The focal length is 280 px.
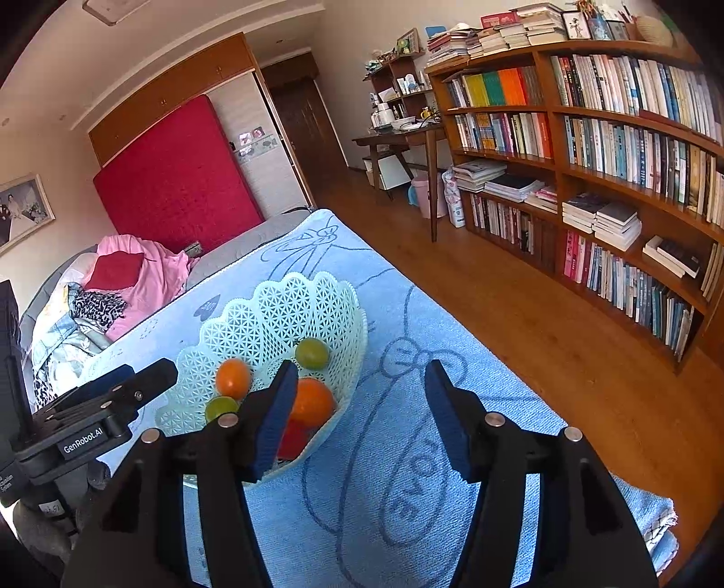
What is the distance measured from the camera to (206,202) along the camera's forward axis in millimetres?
2593

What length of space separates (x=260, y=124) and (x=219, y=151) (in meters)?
0.68

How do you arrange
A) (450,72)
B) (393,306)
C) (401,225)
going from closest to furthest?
(393,306)
(450,72)
(401,225)

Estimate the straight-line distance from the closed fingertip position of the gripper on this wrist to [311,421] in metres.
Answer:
0.07

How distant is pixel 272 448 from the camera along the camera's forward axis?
0.254 ft

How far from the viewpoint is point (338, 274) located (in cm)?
36.9

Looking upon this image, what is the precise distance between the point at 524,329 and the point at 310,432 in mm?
1106

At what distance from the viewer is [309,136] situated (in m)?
4.67

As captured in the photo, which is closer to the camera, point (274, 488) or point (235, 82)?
point (274, 488)

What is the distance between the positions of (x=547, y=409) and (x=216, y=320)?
31.9 centimetres

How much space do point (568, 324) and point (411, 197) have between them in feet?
6.13

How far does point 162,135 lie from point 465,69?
9.755 ft

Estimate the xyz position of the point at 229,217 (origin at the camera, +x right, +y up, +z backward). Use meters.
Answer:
(-1.420, 0.874, -2.749)

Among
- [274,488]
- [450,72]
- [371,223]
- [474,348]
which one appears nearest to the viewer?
[274,488]

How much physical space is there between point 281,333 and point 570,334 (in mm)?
1123

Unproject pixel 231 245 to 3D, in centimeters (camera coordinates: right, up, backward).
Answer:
(-103.4, 41.6, -206.6)

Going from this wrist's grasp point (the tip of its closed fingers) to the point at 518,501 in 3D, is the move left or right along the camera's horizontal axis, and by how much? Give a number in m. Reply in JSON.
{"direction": "right", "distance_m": 0.035}

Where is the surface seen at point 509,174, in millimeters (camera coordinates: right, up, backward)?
(882, 712, -1342)

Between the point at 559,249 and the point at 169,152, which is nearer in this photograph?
the point at 559,249

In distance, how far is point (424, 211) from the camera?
7.011 ft

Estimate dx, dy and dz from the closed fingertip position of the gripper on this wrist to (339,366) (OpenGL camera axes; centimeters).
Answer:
(-1.7, -2.1, -9.5)

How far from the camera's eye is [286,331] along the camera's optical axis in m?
0.28

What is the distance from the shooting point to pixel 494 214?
150.4cm

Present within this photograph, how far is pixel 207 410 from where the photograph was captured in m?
0.20

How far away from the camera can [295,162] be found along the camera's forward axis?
309.5cm

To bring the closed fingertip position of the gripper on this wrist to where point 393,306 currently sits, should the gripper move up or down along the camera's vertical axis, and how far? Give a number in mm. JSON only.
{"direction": "up", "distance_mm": 26}
